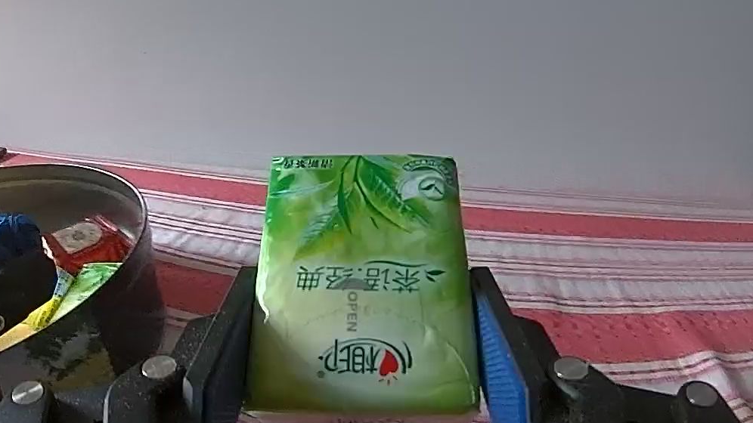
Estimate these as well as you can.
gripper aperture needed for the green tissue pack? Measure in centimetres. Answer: 5.0
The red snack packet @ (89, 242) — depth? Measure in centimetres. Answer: 28.6
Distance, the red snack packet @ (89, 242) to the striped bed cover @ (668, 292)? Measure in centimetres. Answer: 43.0
